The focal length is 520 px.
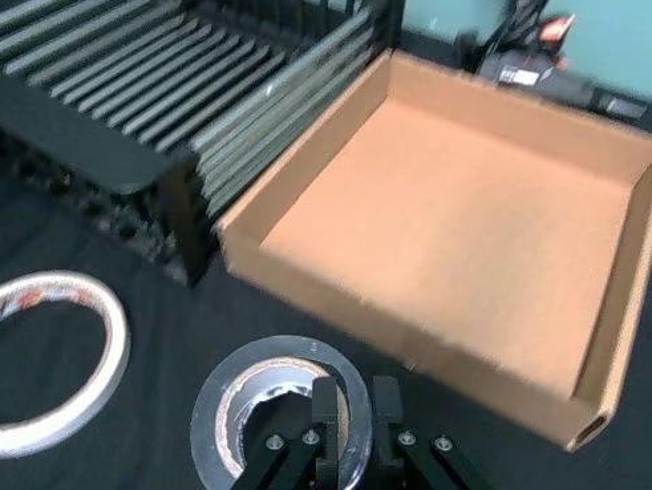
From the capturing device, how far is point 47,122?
25.3cm

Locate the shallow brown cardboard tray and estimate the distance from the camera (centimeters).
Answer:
(307,284), 26.3 centimeters

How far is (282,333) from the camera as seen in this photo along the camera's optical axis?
0.277 m

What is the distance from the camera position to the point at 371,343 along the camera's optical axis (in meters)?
0.269

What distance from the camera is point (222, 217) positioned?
301 millimetres

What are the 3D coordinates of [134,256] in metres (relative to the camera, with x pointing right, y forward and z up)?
(-0.113, 0.310, -0.007)

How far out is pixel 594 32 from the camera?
1.290 feet

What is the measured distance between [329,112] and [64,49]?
218mm

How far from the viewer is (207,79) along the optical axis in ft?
1.332

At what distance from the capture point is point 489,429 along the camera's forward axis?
244 mm

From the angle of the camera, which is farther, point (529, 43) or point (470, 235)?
point (529, 43)

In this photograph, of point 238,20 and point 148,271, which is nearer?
point 148,271

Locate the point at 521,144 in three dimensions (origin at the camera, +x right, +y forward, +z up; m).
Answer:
(0.138, 0.366, 0.072)

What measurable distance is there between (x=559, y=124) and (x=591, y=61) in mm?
111

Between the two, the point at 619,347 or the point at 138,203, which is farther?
the point at 138,203

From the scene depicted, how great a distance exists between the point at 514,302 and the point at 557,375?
0.045 metres

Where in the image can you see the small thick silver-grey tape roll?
[274,410]

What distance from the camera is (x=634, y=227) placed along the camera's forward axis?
29.6 centimetres

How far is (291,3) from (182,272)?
0.246 meters
